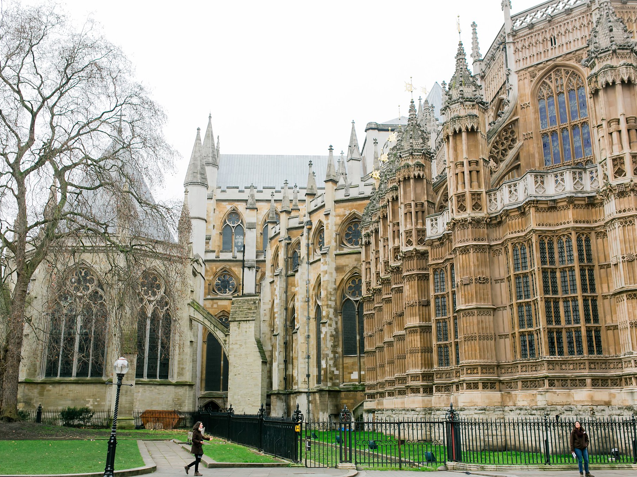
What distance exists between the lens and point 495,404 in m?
18.7

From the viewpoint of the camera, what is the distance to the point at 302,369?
127ft

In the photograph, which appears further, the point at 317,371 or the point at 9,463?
the point at 317,371

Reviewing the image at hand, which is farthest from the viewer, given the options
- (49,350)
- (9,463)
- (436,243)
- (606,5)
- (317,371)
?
(317,371)

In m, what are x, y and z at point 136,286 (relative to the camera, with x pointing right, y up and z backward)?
(-6.48, -1.70, -22.15)

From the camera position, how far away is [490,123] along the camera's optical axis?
26.2 m

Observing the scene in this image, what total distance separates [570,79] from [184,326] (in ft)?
77.6

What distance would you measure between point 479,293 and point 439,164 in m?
16.3

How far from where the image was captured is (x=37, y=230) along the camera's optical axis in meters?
21.8

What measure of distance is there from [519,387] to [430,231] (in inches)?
291

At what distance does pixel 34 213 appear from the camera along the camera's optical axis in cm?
2128

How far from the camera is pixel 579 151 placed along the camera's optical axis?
24015 mm

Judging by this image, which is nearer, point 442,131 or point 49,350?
point 442,131

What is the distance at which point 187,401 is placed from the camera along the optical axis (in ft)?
115

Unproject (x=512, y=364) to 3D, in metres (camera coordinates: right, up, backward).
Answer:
(5.84, -3.80, -18.86)

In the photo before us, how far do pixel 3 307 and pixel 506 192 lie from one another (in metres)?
16.7

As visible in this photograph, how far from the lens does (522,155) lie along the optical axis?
2513cm

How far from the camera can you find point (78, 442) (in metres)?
19.6

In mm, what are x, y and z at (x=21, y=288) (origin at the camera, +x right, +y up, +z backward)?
(-9855, -1647, -20627)

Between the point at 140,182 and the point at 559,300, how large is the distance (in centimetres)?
1505

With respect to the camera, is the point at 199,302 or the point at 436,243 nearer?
the point at 436,243

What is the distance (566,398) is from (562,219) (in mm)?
5225

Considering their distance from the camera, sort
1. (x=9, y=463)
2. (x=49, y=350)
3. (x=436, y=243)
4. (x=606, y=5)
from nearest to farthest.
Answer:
1. (x=9, y=463)
2. (x=606, y=5)
3. (x=436, y=243)
4. (x=49, y=350)
